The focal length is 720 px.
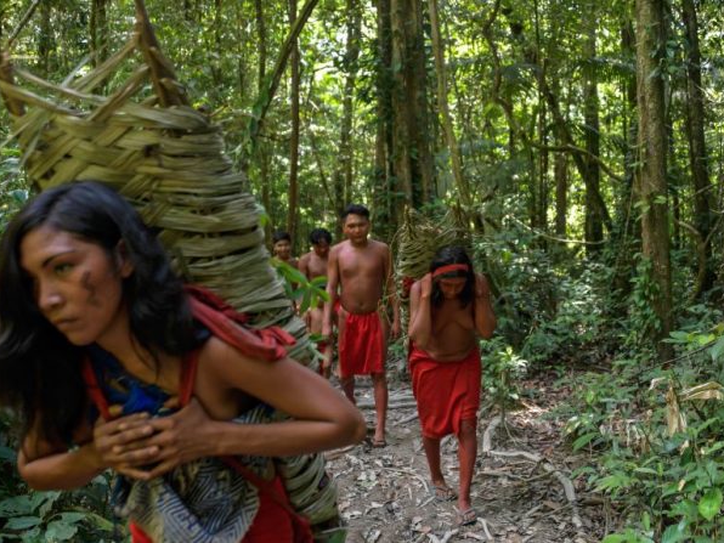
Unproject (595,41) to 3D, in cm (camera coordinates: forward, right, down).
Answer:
(1289, 423, -415)

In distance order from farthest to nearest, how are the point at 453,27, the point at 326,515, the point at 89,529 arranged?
the point at 453,27
the point at 89,529
the point at 326,515

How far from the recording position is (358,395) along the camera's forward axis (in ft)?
25.1

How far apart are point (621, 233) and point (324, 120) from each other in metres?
8.82

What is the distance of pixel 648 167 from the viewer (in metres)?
6.04

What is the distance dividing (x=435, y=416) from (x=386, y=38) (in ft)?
20.1

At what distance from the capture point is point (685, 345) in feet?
18.8

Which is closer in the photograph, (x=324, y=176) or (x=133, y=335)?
(x=133, y=335)

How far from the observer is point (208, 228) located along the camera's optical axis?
4.95 ft

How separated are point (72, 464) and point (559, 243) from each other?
1044cm

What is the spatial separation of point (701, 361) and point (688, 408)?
92 cm

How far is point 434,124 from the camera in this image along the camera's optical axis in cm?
1134

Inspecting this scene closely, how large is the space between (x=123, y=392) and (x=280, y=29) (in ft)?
41.4

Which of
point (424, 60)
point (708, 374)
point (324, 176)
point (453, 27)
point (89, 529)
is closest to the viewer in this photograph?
point (89, 529)

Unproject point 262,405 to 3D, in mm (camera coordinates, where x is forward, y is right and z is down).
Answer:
(1533, -208, 282)

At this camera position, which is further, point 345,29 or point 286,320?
point 345,29

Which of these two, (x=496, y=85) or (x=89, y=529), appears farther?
(x=496, y=85)

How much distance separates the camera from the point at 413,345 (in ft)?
15.5

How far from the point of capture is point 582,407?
18.7 feet

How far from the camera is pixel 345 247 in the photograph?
657 centimetres

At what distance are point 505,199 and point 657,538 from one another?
6342 mm

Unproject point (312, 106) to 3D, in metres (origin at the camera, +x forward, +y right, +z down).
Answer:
(14.82, -1.00, -3.37)

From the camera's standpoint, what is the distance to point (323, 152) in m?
15.9
